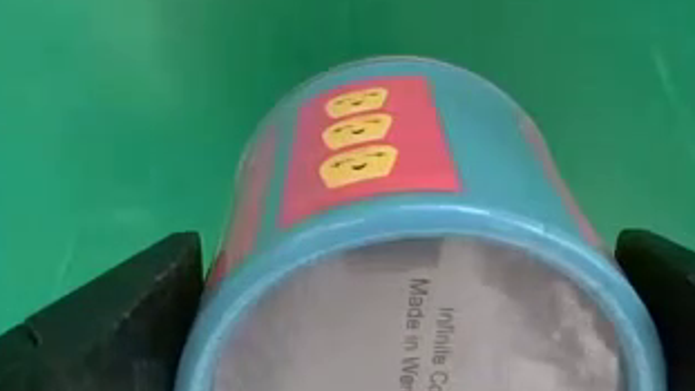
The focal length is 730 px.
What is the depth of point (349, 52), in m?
0.185
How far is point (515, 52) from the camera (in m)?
0.187
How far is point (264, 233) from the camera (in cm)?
8.6
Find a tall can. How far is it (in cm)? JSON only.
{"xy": [421, 389], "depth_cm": 9.0}
